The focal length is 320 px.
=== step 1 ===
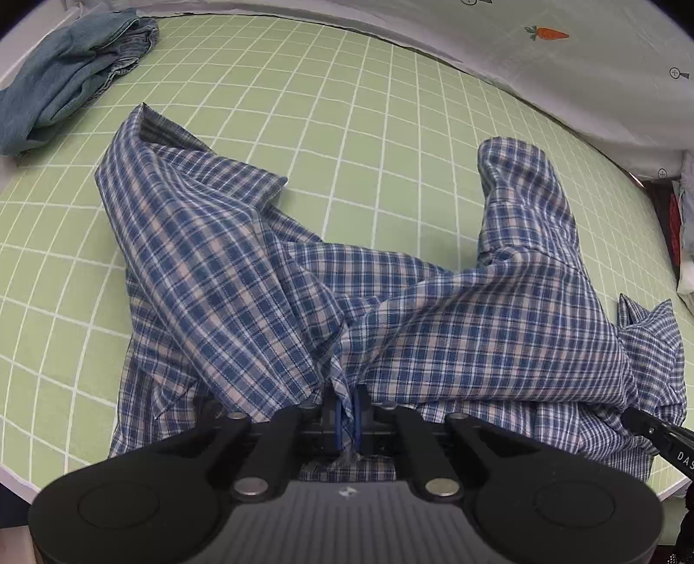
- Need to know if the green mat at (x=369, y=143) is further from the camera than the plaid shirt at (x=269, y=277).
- yes
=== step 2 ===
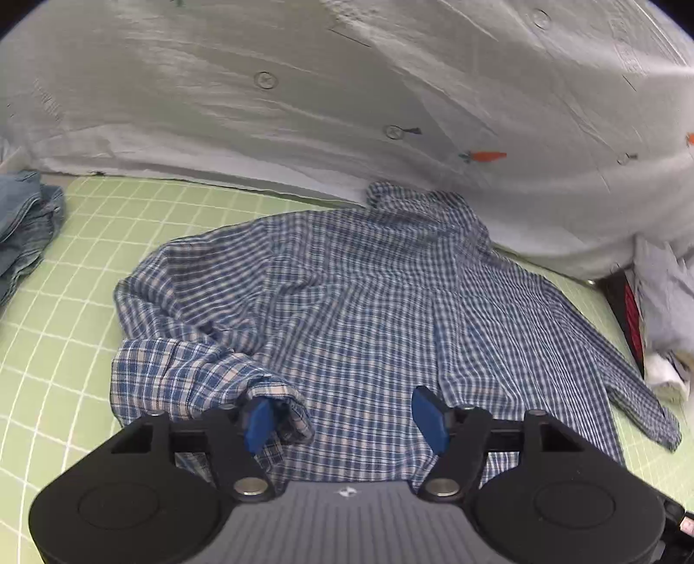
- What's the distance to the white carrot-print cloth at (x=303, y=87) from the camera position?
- About 13.7in from the camera.
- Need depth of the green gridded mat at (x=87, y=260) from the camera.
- Around 10.4in.
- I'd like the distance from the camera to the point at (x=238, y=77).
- The point at (x=238, y=77) sits about 13.0in away.
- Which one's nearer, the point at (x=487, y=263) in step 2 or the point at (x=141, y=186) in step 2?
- The closer one is the point at (x=141, y=186) in step 2.
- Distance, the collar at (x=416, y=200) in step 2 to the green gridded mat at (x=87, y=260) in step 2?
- The distance is about 17.3in.
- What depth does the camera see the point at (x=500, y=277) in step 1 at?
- 5.9in or so.
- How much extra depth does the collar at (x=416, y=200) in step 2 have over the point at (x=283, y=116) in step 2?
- The gap is 2.4in.
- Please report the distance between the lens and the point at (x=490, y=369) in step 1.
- Its depth is about 6.3in.
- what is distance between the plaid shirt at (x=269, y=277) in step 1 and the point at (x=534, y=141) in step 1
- Close to 18.3in.
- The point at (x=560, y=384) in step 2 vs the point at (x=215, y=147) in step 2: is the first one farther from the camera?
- no
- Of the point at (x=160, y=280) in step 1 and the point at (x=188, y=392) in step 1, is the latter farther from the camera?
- yes
